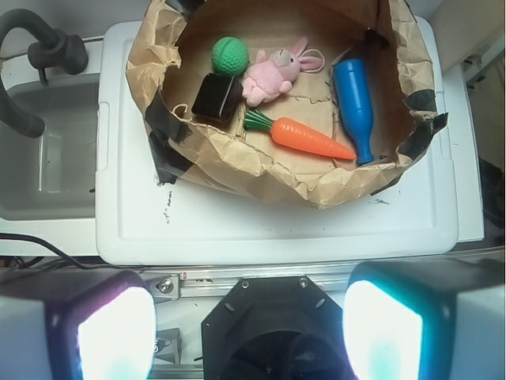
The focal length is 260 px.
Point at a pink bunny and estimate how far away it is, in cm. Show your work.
Position in the image: (269, 78)
Endpoints: (271, 54), (290, 89)
Apparent size = √((290 - 271)² + (89 - 54)²) = 40 px
Actual size ≈ 4.2 cm
Distance = focal length × actual size / apparent size = 260 × 4.2 / 40 = 27.3 cm
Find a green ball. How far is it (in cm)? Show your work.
Position in the image: (231, 55)
Endpoints: (230, 37), (230, 75)
Apparent size = 75 - 37 = 38 px
Actual size ≈ 3.9 cm
Distance = focal length × actual size / apparent size = 260 × 3.9 / 38 = 26.7 cm
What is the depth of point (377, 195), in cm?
28.5
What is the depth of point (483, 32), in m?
0.218
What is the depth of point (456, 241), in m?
0.282
